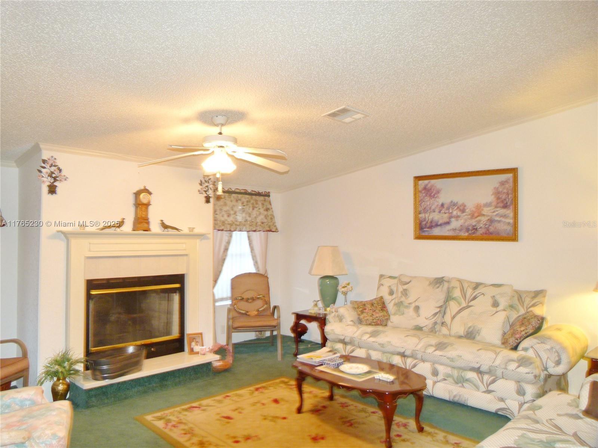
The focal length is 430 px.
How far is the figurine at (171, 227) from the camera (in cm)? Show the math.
Edge pixels: (159, 220), (181, 231)
Physical span ~ 25.9 cm
Apparent span = sqrt((181 - 159)**2 + (231 - 220)**2) = 25 px
Depth = focal length * physical span / apparent span = 430 * 25.9 / 25 = 445.5 cm
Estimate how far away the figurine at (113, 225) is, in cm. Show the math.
Edge pixels: (97, 230), (124, 218)
Physical span ~ 28.6 cm
Apparent span = sqrt((124 - 97)**2 + (230 - 218)**2) = 30 px
Depth = focal length * physical span / apparent span = 430 * 28.6 / 30 = 409.9 cm
